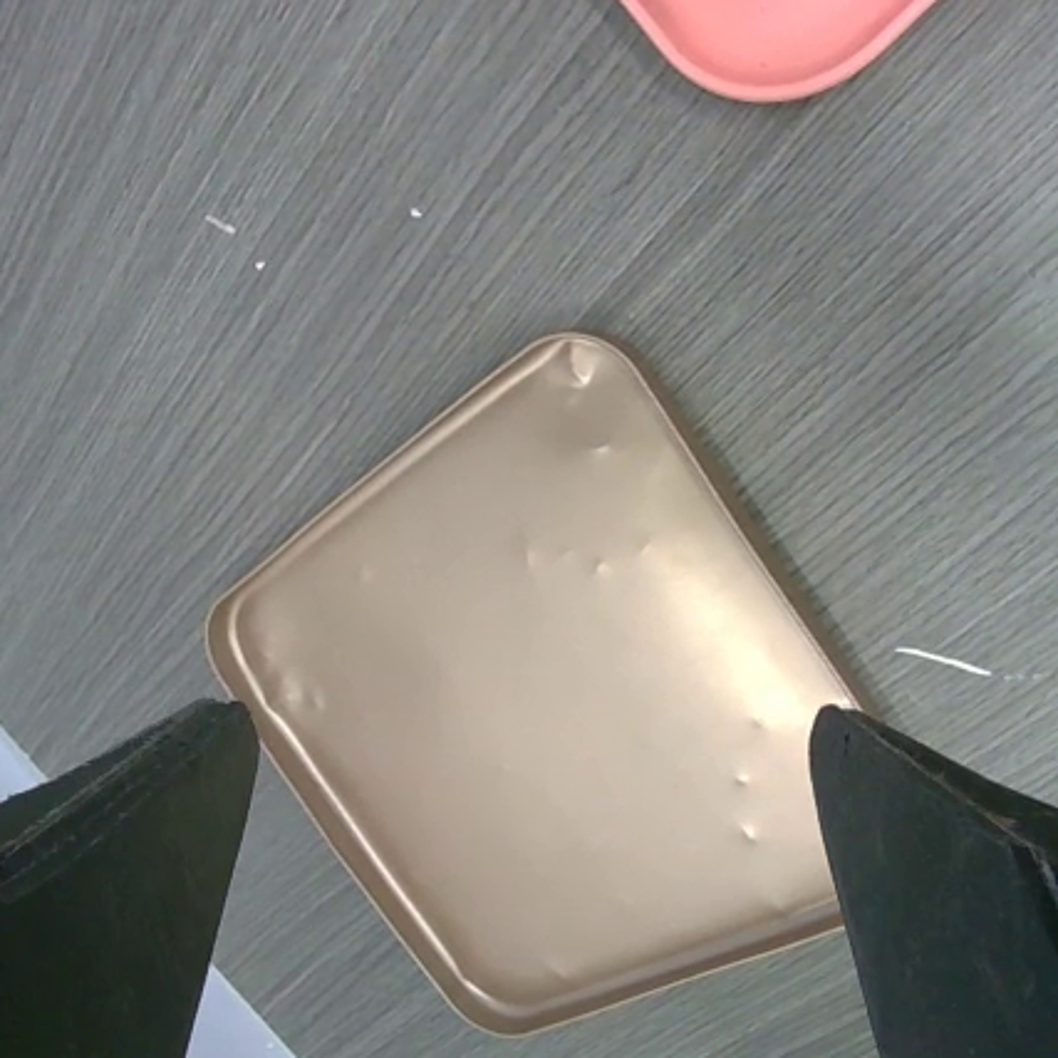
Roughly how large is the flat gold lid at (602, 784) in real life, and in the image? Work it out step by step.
Real size ≈ 19.1 cm
Opposite edges: (386, 459), (722, 965)
Apparent size = √((722 - 386)² + (965 - 459)²) = 607 px
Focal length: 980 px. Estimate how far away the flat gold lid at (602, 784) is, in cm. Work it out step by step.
Depth = focal length · real size / apparent size = 980 · 19.1 / 607 = 30.8 cm
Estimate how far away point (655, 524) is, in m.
0.270
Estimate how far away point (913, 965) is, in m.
0.109
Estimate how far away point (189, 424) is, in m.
0.321
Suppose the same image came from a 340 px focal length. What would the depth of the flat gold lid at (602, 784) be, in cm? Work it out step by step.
Depth = focal length · real size / apparent size = 340 · 19.1 / 607 = 10.7 cm
